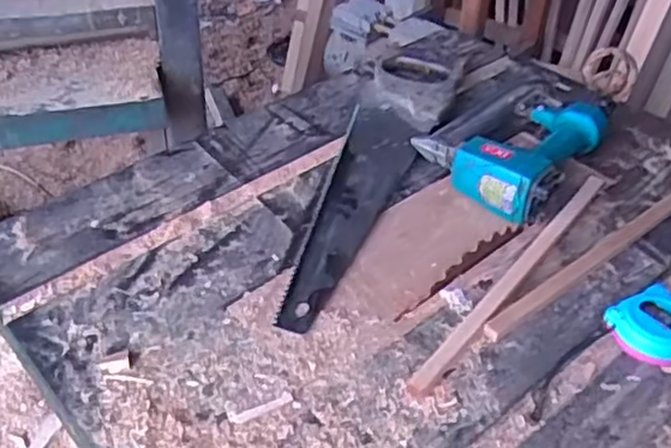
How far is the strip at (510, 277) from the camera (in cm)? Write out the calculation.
Edge pixels: (602, 179), (412, 393)
Actual size: about 27.5 cm
Size in the image = sqrt((602 - 412)^2 + (393 - 179)^2) = 286 px
Focal length: about 710 px
Distance = focal length * actual size / size in the image = 710 * 27.5 / 286 = 68.3 cm
